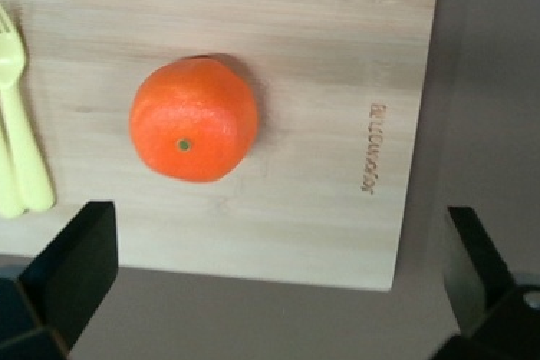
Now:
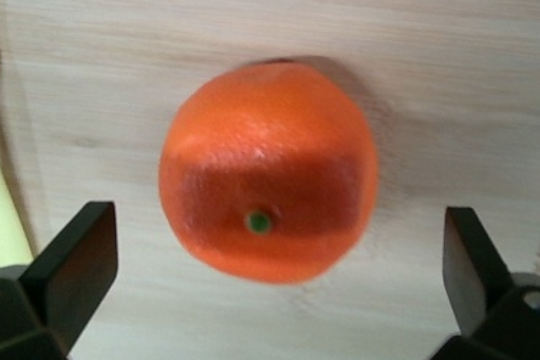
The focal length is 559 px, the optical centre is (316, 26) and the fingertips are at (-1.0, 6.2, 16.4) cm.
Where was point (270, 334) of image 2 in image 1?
[205, 229]
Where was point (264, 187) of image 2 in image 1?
[187, 129]
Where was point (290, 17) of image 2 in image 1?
[205, 31]
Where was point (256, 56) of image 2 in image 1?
[186, 54]
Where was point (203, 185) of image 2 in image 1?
[153, 130]
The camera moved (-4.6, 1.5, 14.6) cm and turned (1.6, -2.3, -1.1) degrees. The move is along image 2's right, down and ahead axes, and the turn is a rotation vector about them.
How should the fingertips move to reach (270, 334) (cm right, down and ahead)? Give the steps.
In image 1: (205, 229)
Lens distortion: small
Corrected for the turn = (205, 229) rotated by (-1.6, 2.3, 1.1) degrees = (223, 243)
Shift in y = 243 − 334 = -91 px
Pixels from centre = 243 − 26 = 217 px
Depth = (focal length × move down − pixels from centre × move ahead) / shift = (559 × 1.5 − 217 × 14.6) / (-91) = (838.5 − 3168.2) / (-91) = -2329.7 / (-91) = 25.6 cm
Right of the camera ≈ -2.1 cm
Down from the camera ≈ 14.3 cm
Offset = (right, down, depth) − fingertips = (-2.1, 14.3, 25.6) − (-1.0, 6.2, 16.4) = (-1.1, 8.1, 9.2) cm
If I closed now, would that point be between the fingertips? no
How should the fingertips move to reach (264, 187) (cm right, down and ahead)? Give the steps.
In image 1: (187, 129)
Lens distortion: small
Corrected for the turn = (187, 129) rotated by (-1.6, 2.3, 1.1) degrees = (208, 142)
Shift in x = 208 − 264 = -56 px
Pixels from centre = 208 − 316 = -108 px
Depth = (focal length × move right − pixels from centre × move ahead) / shift = (559 × (-4.6) − (-108) × 14.6) / (-56) = (-2571.4 − (-1576.8)) / (-56) = -994.6 / (-56) = 17.8 cm
Right of the camera = (x − centre x) × depth / focal length = (264 − 316) × 17.8 / 559 = -1.7 cm
Down from the camera = (y − centre y) × depth / focal length = (187 − 26) × 17.8 / 559 = 5.1 cm
Offset = (right, down, depth) − fingertips = (-1.7, 5.1, 17.8) − (-1.0, 6.2, 16.4) = (-0.7, -1.1, 1.4) cm
If I closed now, would that point be between the fingertips? maybe
